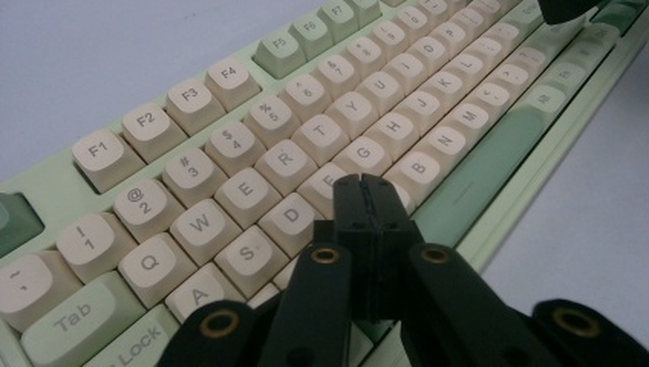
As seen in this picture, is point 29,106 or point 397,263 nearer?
point 397,263

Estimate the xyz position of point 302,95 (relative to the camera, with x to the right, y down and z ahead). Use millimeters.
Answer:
(-9, -37, 139)

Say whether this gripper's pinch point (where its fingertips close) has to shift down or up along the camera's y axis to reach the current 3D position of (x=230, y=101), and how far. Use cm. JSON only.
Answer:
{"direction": "up", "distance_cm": 4.2}

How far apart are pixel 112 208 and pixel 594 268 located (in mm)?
191

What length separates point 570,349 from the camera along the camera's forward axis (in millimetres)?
49

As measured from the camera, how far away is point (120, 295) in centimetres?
9.8

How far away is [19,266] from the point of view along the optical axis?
97 millimetres

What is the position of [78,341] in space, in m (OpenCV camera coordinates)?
(-0.068, 0.044, 0.091)

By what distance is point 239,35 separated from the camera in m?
0.21

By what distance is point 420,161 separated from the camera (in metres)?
0.13

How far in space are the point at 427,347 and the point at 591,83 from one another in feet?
0.57

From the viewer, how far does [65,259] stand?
10.2cm

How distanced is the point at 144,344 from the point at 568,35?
0.775ft

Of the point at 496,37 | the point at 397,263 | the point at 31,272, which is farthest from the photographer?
the point at 496,37

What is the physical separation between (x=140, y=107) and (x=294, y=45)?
71 millimetres

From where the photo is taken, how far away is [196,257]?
107 mm

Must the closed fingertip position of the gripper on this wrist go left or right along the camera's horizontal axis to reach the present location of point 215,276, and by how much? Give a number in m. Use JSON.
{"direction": "left", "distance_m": 0.044}

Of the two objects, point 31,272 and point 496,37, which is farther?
point 496,37

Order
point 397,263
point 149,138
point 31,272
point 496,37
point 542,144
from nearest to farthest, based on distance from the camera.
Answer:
point 397,263, point 31,272, point 149,138, point 542,144, point 496,37

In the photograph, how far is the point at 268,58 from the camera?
0.15 metres

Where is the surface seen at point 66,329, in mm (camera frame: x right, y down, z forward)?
(-72, 41, 92)

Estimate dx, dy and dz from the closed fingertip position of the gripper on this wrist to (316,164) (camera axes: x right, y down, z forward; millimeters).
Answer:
(-13, -15, 16)

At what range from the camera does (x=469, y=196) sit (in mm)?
122

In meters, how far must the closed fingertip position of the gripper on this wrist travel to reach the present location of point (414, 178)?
0.03

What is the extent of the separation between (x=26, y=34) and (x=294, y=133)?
20.8 centimetres

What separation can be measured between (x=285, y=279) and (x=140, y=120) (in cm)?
8.1

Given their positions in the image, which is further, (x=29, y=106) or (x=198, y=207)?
(x=29, y=106)
